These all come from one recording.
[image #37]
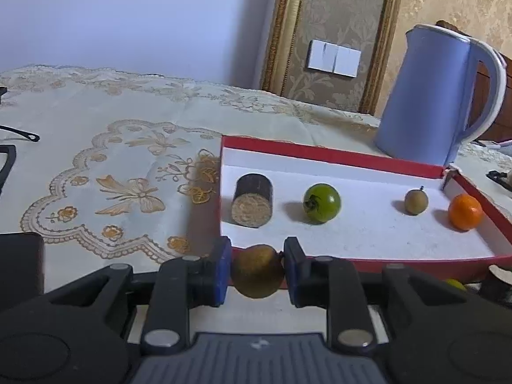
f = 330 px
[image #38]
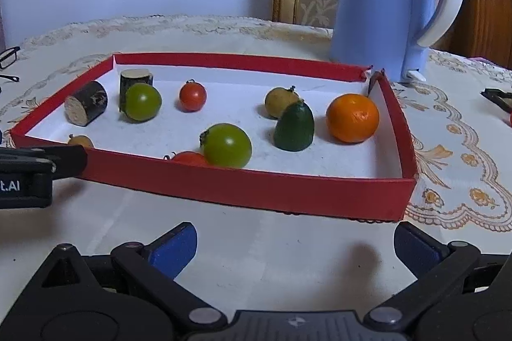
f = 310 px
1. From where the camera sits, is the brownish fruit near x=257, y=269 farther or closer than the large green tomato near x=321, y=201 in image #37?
closer
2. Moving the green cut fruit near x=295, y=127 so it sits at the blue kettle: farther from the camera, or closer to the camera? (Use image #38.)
farther
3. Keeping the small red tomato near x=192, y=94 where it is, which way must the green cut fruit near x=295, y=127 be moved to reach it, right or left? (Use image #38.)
left
